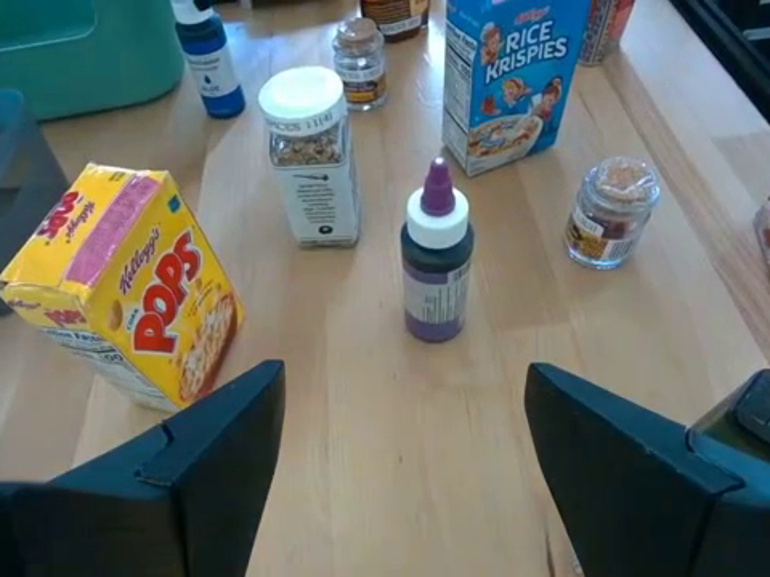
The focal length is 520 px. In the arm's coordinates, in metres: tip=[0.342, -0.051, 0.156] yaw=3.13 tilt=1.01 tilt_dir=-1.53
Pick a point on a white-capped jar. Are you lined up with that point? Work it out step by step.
White-capped jar: pixel (303, 104)
Where the gripper would land if lowered straight down: (408, 553)
Gap right in the image ≈ -0.042 m
Gap up in the image ≈ 0.190 m
Image right, in the arm's axes = (cos(yaw), sin(yaw)) = (cos(3.13), sin(3.13)) = (-1.000, 0.012)
Image up, in the arm's axes = (-sin(yaw), cos(yaw)) = (-0.012, -1.000)
Move = gap right × image right + gap up × image up = -0.042 × (-1.000, 0.012) + 0.190 × (-0.012, -1.000) = (0.040, -0.191) m
Target = tip + move = (0.342, -0.051) + (0.040, -0.191) = (0.382, -0.242) m
Length of the move = √(0.040² + (-0.191)²) = 0.195 m
Lined up (within 0.02 m)? 0.195 ≥ 0.02, so no
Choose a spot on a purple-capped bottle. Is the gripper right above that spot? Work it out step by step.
Purple-capped bottle: pixel (438, 229)
Where the gripper would land if lowered straight down: (408, 553)
Gap right in the image ≈ 0.021 m
Gap up in the image ≈ 0.110 m
Image right, in the arm's axes = (cos(yaw), sin(yaw)) = (cos(3.13), sin(3.13)) = (-1.000, 0.012)
Image up, in the arm's axes = (-sin(yaw), cos(yaw)) = (-0.012, -1.000)
Move = gap right × image right + gap up × image up = 0.021 × (-1.000, 0.012) + 0.110 × (-0.012, -1.000) = (-0.022, -0.110) m
Target = tip + move = (0.342, -0.051) + (-0.022, -0.110) = (0.320, -0.161) m
Length of the move = √((-0.022)² + (-0.110)²) = 0.112 m
Lined up (within 0.02 m)? 0.112 ≥ 0.02, so no
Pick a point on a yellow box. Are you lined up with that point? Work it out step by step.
Yellow box: pixel (114, 281)
Where the gripper would land if lowered straight down: (408, 553)
Gap right in the image ≈ -0.112 m
Gap up in the image ≈ 0.079 m
Image right, in the arm's axes = (cos(yaw), sin(yaw)) = (cos(3.13), sin(3.13)) = (-1.000, 0.012)
Image up, in the arm's axes = (-sin(yaw), cos(yaw)) = (-0.012, -1.000)
Move = gap right × image right + gap up × image up = -0.112 × (-1.000, 0.012) + 0.079 × (-0.012, -1.000) = (0.111, -0.080) m
Target = tip + move = (0.342, -0.051) + (0.111, -0.080) = (0.453, -0.131) m
Length of the move = √(0.111² + (-0.080)²) = 0.137 m
Lined up (within 0.02 m)? 0.137 ≥ 0.02, so no
